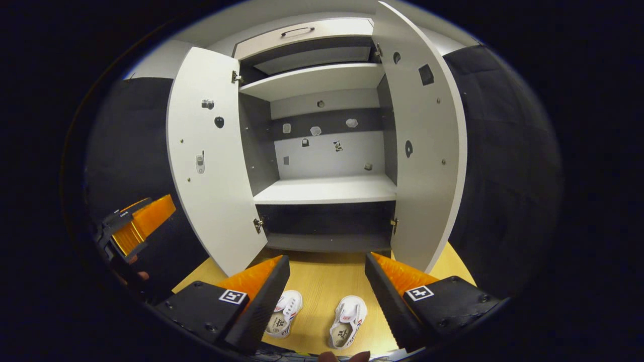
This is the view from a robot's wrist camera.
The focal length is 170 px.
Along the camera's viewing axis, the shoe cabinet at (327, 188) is 567 mm out.
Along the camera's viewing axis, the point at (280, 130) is 706 mm out.
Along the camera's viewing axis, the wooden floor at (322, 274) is 513 mm out.
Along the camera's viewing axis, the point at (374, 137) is 650 mm out.
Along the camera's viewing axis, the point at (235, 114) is 408 mm out.
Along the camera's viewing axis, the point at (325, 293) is 421 mm out.
